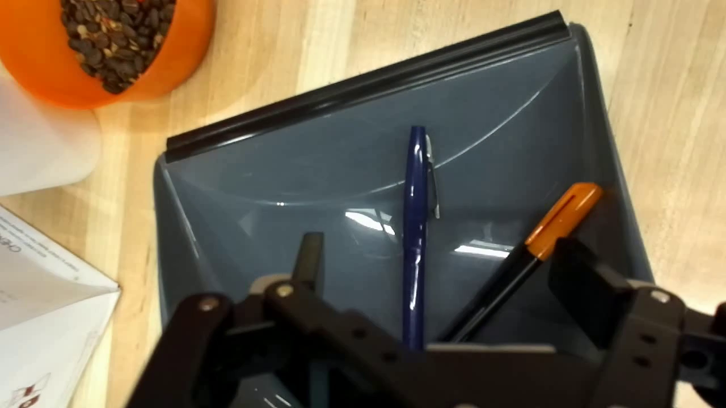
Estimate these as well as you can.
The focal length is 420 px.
Operator: what is distance of the slim navy plastic pen @ x=415, y=209 to the camera
A rough figure will do. Use a full sentence.
Robot: Looking through the camera, the slim navy plastic pen @ x=415, y=209 is about 8 in away.
Operator: I want to know how far the surface at x=598, y=275 is from the camera. A rough figure will do. Use a full sentence.
Robot: Seen from the camera, the surface at x=598, y=275 lies at a depth of 5 in.
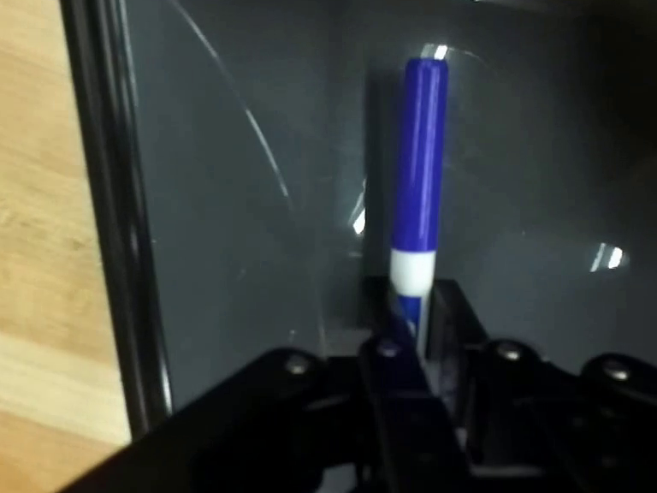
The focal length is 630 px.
Operator: what is distance of the marker @ x=421, y=156 to the camera
A rough figure will do. Use a full sentence.
Robot: Looking through the camera, the marker @ x=421, y=156 is about 6 in away.
Operator: I want to know how far the surface at x=186, y=323 is from the camera. A rough figure will do. Use a full sentence.
Robot: Seen from the camera, the surface at x=186, y=323 lies at a depth of 7 in.
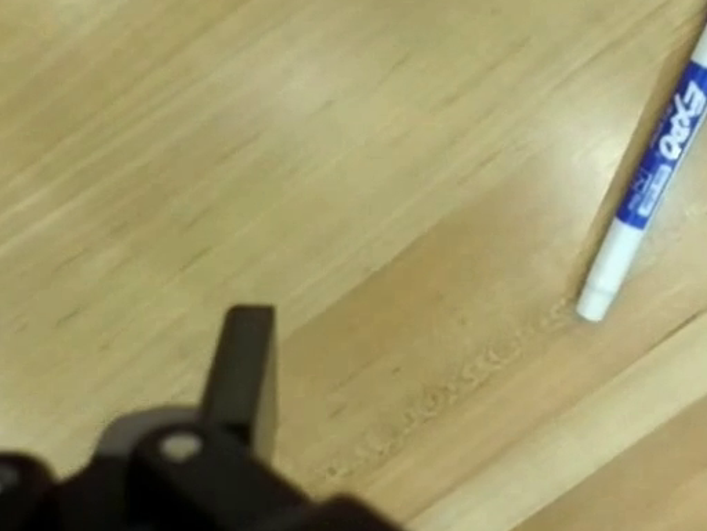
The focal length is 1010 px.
Operator: what is distance of the surface at x=442, y=83 to the camera
A rough figure will do. Use a full sentence.
Robot: Looking through the camera, the surface at x=442, y=83 is about 10 in away.
Operator: I want to know how far the purple marker @ x=699, y=86 is from the camera. A rough figure will do. Use a full sentence.
Robot: Seen from the camera, the purple marker @ x=699, y=86 lies at a depth of 10 in.
